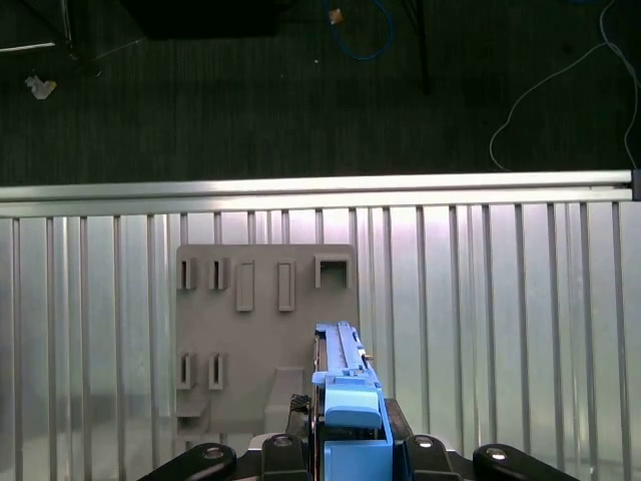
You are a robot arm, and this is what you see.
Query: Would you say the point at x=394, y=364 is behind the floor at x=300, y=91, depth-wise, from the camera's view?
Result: No.
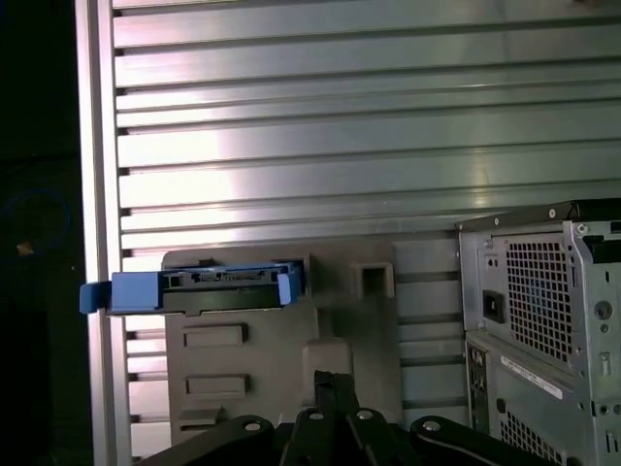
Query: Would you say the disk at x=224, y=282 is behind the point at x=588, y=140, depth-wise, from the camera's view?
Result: No.
